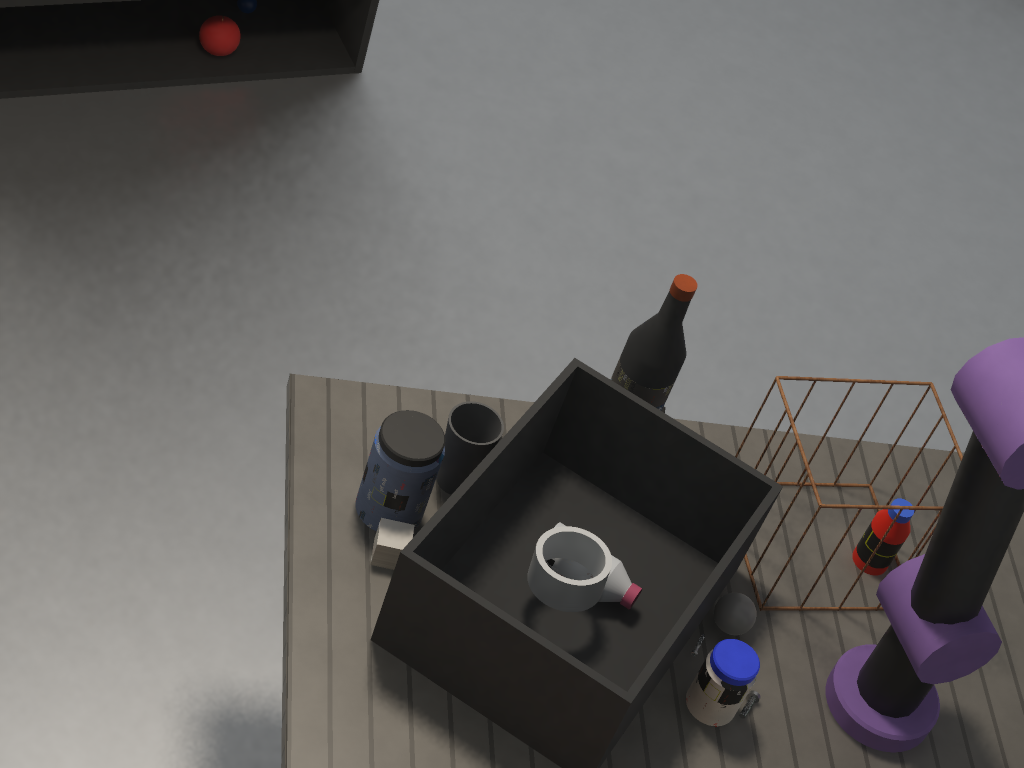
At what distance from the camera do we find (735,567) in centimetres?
239.9

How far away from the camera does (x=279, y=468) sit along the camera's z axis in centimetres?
324.5

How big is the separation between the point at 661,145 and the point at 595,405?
1.761 m

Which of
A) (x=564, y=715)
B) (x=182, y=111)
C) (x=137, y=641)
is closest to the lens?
(x=564, y=715)

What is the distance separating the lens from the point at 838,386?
372.0 cm

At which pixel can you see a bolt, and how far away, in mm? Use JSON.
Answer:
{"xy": [750, 702], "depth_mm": 2314}

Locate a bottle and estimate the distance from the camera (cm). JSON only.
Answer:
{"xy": [889, 541], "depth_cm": 246.4}

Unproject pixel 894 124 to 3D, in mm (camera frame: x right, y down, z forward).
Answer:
(854, -579, 4340)

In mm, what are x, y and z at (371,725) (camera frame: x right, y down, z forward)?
(-157, 382, 2175)

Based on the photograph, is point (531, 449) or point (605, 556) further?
point (531, 449)

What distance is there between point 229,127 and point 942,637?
2065 millimetres

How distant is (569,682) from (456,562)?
0.987 feet

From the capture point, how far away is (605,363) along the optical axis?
11.825ft

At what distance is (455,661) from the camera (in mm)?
2191

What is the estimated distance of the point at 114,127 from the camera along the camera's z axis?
3702 millimetres

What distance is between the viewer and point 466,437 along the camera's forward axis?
2.425 metres

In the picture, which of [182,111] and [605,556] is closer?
[605,556]

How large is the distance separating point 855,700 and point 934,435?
1.452m

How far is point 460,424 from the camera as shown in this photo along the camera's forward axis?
240.7 centimetres
